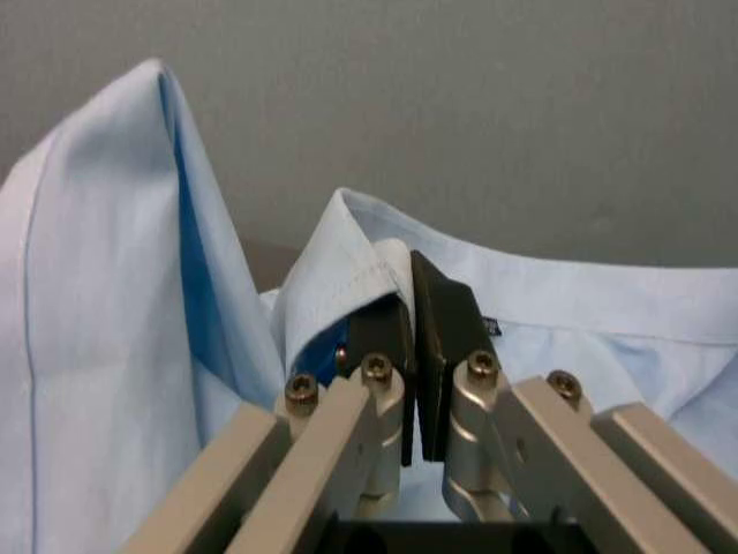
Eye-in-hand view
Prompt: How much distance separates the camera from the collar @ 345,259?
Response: 0.123 m

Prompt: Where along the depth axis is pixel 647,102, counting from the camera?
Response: 0.356 m

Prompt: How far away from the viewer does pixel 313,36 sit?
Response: 0.313 m

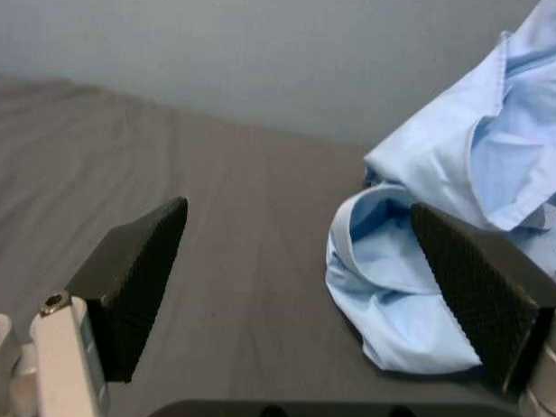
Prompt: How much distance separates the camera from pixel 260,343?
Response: 0.273 m

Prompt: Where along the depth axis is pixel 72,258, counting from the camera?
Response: 0.307 m

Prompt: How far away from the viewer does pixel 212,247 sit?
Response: 0.343 m

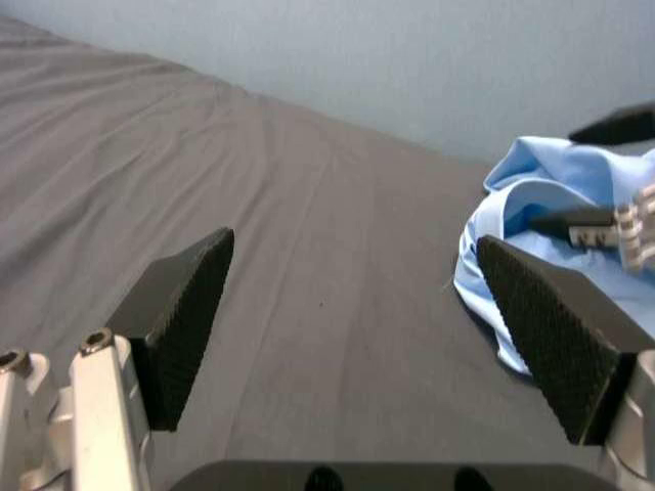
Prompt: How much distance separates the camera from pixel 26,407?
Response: 0.069 m

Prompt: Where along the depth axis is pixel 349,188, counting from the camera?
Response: 0.439 m

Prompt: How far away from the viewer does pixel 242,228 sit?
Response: 0.355 m

